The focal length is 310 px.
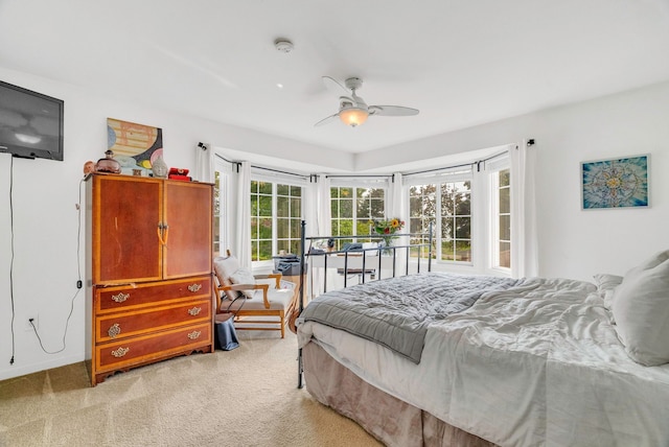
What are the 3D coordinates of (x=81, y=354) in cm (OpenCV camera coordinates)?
(-232, 120, 281)

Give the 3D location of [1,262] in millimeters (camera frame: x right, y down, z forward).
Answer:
(-2627, 309, 2420)

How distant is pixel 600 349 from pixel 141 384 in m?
2.84

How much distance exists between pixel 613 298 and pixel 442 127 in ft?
9.07

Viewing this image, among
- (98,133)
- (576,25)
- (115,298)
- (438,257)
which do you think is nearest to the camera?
(576,25)

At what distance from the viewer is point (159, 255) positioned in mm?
2635

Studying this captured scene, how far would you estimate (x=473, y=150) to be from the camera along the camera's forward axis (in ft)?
12.7

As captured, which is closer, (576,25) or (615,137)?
(576,25)

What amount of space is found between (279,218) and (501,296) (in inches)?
141

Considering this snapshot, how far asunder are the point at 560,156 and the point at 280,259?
3734mm

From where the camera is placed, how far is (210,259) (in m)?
2.94

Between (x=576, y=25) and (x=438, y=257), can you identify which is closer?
(x=576, y=25)

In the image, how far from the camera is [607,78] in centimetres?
257

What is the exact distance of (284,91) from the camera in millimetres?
2803

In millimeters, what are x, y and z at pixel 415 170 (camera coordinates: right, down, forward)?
(1350, -880, 5109)

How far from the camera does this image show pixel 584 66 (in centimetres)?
238

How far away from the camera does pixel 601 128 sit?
116 inches

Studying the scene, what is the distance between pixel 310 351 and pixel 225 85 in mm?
2310

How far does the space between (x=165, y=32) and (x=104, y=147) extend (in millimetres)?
1524

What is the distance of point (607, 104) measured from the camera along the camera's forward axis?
114 inches

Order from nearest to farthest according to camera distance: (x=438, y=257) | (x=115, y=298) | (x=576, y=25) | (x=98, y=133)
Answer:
(x=576, y=25) < (x=115, y=298) < (x=98, y=133) < (x=438, y=257)

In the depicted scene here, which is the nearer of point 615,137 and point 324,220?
point 615,137

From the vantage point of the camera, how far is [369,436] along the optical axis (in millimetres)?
1729
